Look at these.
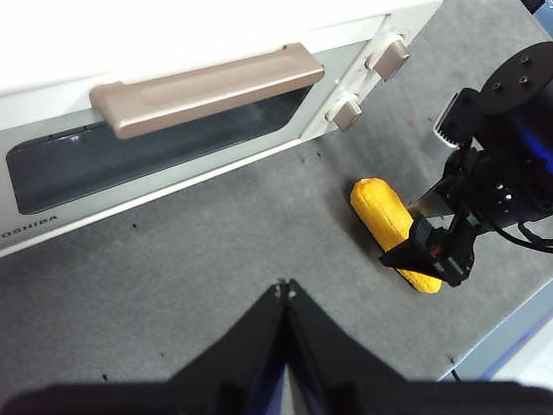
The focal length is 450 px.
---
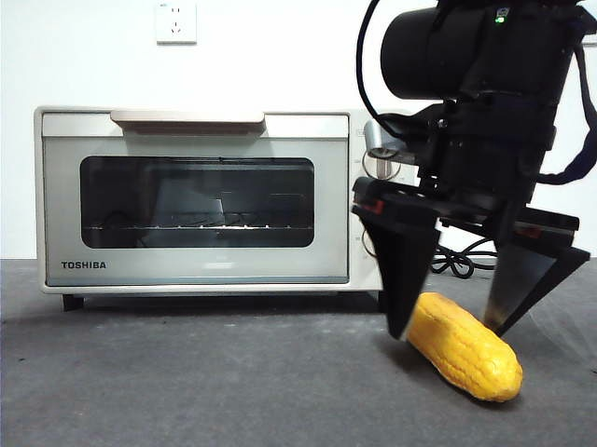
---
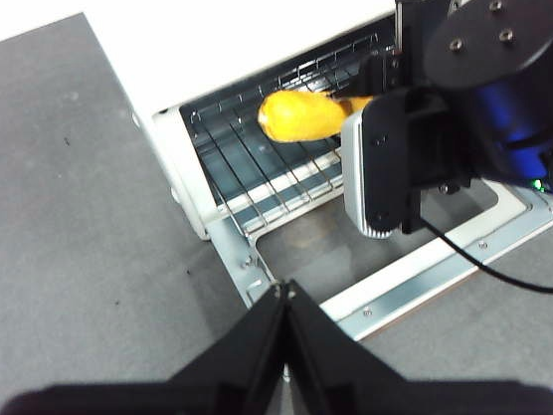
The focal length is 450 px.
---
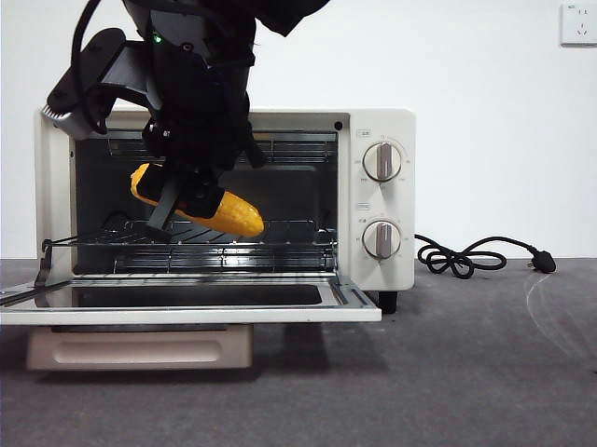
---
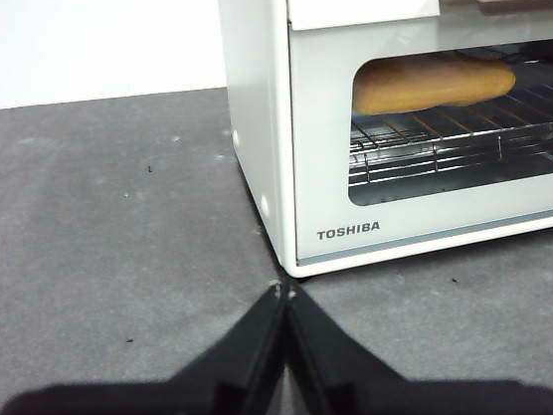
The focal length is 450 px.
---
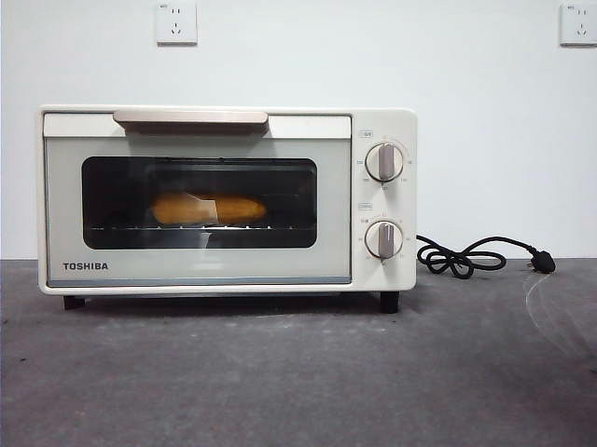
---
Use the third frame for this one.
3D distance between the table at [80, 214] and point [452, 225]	39.9 centimeters
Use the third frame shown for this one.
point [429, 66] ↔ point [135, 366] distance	34.9 centimeters
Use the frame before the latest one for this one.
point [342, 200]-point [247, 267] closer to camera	point [342, 200]
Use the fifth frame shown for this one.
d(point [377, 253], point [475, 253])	9.7 centimeters
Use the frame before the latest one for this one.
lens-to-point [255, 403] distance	8.0 centimeters
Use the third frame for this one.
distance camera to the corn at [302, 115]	31.2 centimeters
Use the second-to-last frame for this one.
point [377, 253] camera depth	29.2 centimeters
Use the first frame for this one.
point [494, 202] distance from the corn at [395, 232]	10.9 centimeters
